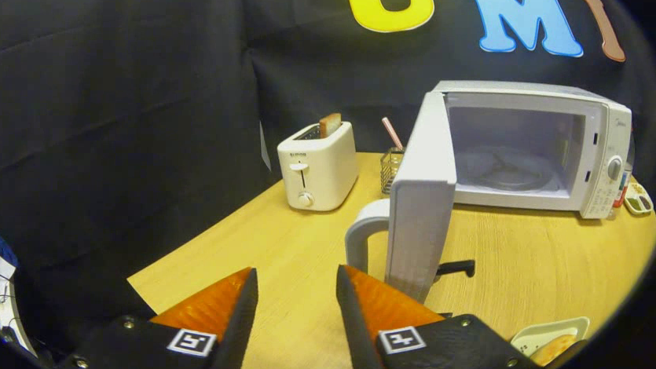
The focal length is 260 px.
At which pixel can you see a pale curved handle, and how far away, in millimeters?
[361, 234], 162 millimeters

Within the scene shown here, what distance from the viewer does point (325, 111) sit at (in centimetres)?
89.1

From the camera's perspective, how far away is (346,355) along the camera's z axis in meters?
0.223

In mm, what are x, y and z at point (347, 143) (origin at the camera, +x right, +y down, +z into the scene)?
(46, -107, 577)

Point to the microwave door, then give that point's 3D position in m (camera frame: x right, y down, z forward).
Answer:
[421,191], at (0.043, 0.004, 0.112)

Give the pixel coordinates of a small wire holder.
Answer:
[390, 167]

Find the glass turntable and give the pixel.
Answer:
[507, 167]

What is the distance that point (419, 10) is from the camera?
571 mm

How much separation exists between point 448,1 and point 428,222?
2.662 feet

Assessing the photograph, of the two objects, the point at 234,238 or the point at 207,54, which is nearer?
the point at 234,238

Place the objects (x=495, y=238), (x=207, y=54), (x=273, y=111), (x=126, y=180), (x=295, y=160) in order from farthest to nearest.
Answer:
(x=273, y=111), (x=207, y=54), (x=126, y=180), (x=295, y=160), (x=495, y=238)

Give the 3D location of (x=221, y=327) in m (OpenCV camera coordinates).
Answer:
(-0.038, 0.063, 0.077)

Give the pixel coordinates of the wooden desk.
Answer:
(519,278)

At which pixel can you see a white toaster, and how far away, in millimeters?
(317,166), 488 millimeters

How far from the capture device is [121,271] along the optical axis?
0.578 m

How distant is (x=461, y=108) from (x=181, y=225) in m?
0.871

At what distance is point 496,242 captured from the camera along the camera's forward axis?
0.336 meters

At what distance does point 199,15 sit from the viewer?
2.060 ft

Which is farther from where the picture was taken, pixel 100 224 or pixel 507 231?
pixel 100 224

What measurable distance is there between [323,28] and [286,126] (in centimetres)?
46.2

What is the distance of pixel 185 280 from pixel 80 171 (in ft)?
1.622

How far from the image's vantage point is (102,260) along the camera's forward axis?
52.4 cm

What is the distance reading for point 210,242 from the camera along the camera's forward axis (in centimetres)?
45.5
